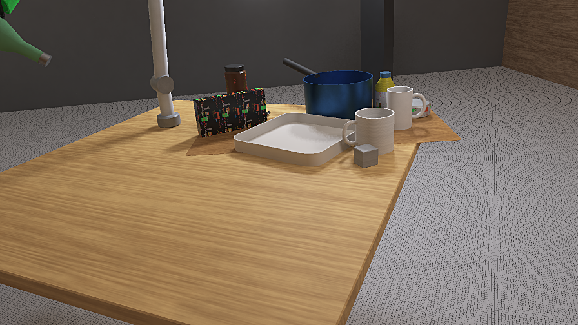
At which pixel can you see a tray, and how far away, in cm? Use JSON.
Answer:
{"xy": [297, 138], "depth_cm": 111.1}

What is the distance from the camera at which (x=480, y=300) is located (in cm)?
145.8

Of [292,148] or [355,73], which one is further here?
[355,73]

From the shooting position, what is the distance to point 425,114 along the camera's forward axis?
1.201m

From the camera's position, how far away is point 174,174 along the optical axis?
96.3 centimetres

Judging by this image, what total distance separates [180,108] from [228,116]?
37.0cm

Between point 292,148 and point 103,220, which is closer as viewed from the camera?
point 103,220

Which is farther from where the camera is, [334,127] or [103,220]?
[334,127]

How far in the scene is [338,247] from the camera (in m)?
0.653

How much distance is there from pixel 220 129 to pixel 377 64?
180.4 cm

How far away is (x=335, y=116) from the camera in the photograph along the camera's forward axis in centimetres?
118.6

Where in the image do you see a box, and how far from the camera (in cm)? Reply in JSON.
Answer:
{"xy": [230, 111], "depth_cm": 119.9}

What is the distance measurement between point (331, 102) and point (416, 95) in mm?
221

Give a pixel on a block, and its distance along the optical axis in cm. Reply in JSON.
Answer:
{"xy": [366, 155], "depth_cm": 90.8}

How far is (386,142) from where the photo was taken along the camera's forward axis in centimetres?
97.2

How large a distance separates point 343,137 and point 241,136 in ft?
0.900

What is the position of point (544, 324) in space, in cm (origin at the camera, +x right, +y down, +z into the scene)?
(79.4, 50.2, 134.1)

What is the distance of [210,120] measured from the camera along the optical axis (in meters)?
1.181

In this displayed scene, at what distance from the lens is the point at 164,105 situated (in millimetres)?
1279

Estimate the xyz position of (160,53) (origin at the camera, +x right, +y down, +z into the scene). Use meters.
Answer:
(-0.364, -0.309, 1.228)

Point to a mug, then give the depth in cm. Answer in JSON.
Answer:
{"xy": [373, 129], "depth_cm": 95.7}
